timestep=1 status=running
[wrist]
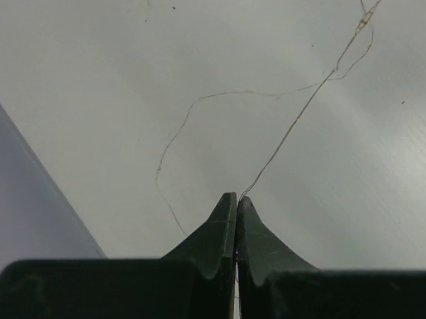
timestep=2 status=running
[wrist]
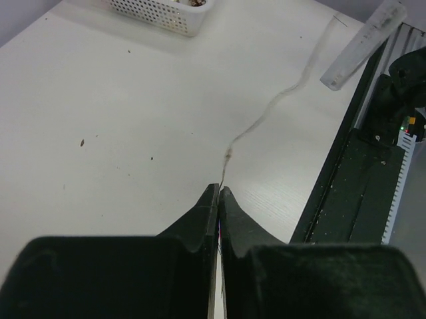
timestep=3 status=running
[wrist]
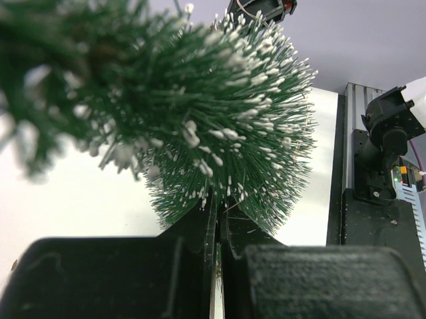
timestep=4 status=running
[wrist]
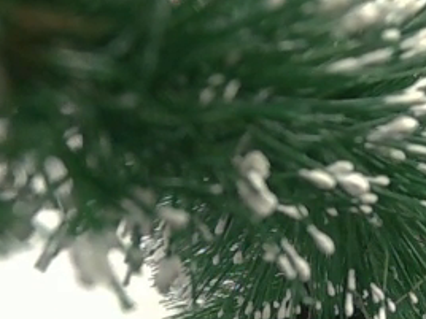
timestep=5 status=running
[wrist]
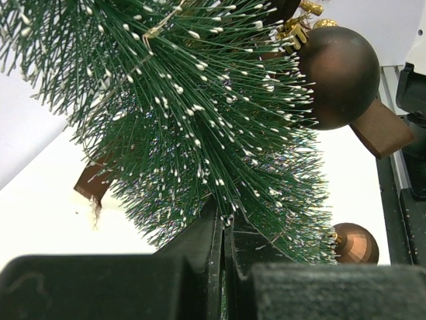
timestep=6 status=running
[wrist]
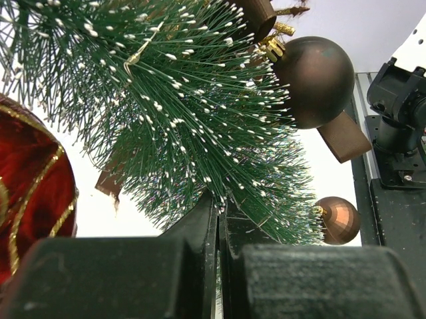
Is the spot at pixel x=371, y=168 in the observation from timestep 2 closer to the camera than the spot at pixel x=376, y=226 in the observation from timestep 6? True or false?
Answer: False.
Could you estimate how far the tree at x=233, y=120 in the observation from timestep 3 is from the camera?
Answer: 9.5 cm.
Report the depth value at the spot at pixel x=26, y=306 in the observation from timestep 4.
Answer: 44.9 cm.
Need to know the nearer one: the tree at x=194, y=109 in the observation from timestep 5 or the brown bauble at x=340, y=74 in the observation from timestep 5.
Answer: The tree.
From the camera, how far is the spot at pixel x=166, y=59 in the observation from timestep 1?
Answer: 31.8 cm.
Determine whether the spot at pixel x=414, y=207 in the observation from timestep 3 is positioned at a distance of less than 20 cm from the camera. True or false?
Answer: False.
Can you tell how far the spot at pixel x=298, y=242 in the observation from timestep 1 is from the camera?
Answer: 28.7 cm.
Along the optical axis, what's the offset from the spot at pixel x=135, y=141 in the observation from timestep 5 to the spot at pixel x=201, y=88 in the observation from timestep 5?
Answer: -2.0 cm.
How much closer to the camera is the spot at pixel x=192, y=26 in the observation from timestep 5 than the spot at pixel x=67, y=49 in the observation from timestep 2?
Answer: 46.0 cm.
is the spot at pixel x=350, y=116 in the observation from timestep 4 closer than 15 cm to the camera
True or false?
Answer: True.
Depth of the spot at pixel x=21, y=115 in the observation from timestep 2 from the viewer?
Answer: 48.9 cm.
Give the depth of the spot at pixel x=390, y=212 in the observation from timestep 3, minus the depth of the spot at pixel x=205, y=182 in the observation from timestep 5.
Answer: 32.6 cm.
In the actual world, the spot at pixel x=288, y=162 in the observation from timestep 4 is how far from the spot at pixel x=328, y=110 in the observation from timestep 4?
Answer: 1.0 cm.
